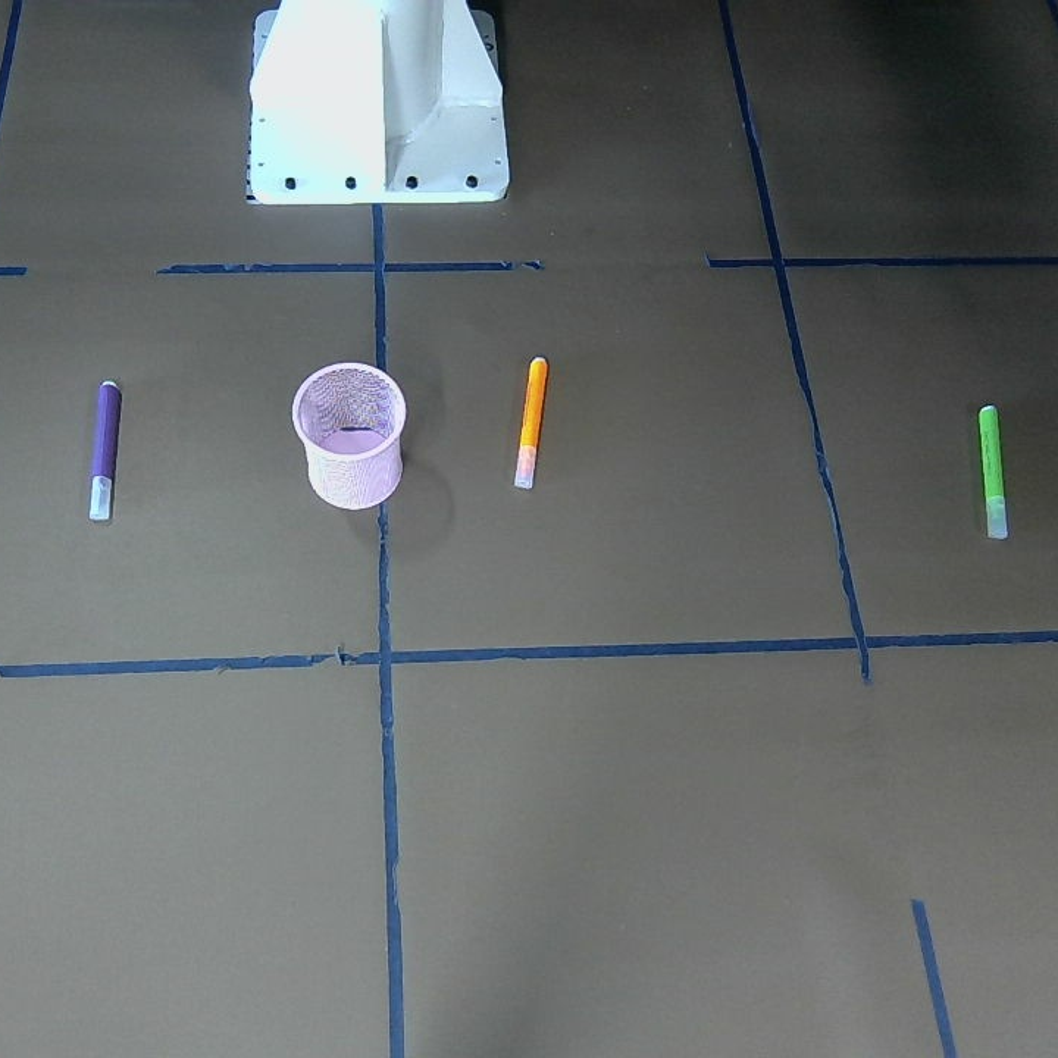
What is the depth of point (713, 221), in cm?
104.3
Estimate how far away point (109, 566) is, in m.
0.855
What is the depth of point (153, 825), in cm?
77.5
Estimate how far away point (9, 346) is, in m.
0.941
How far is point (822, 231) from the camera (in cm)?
104.4
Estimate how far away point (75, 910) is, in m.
0.749
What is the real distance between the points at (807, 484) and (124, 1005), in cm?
70.5
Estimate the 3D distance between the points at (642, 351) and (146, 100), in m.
0.591
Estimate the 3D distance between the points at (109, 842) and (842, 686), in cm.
59.9
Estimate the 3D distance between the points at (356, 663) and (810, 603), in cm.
39.3
